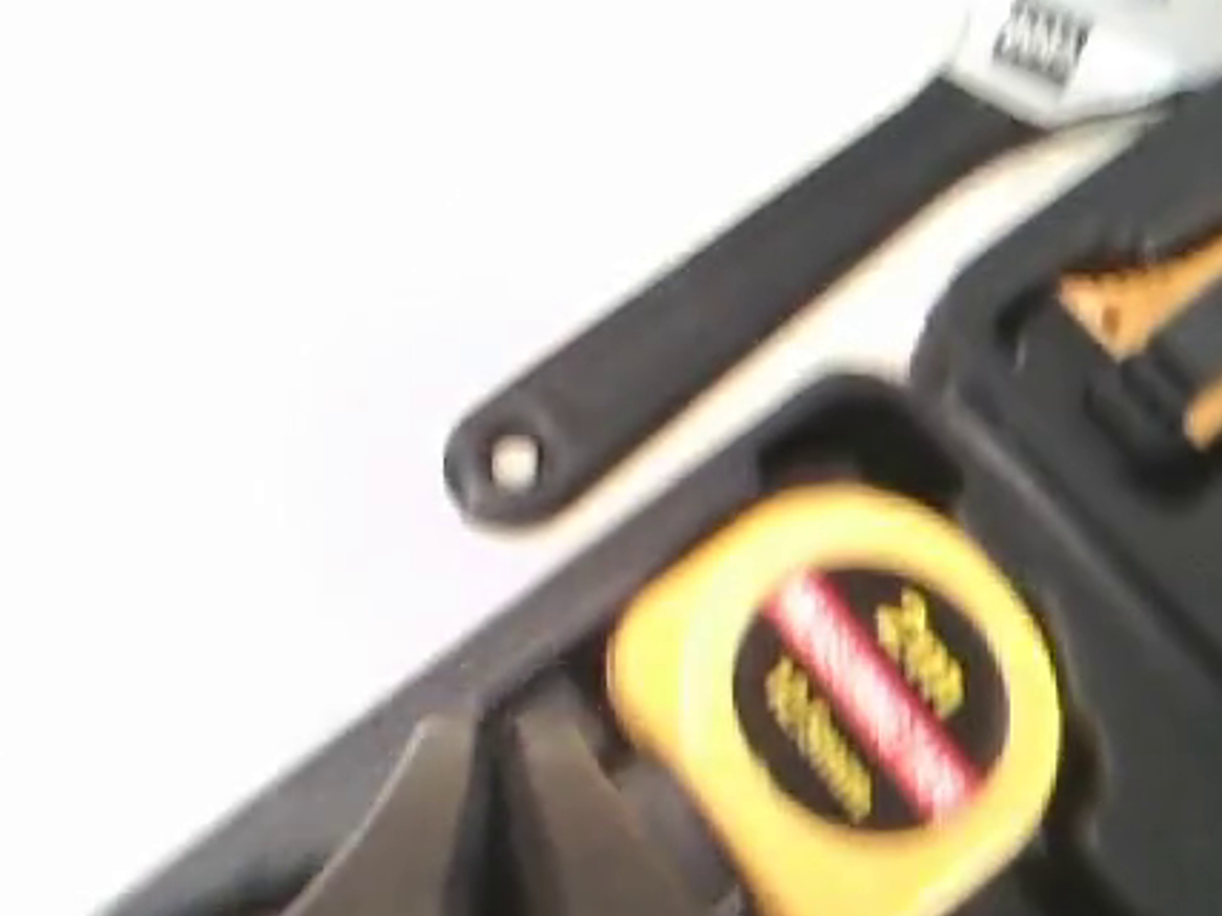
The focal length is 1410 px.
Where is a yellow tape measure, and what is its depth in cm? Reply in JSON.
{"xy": [842, 697], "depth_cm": 21.6}
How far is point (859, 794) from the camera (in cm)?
21.2
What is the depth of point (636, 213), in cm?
27.0
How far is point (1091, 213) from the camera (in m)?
0.248
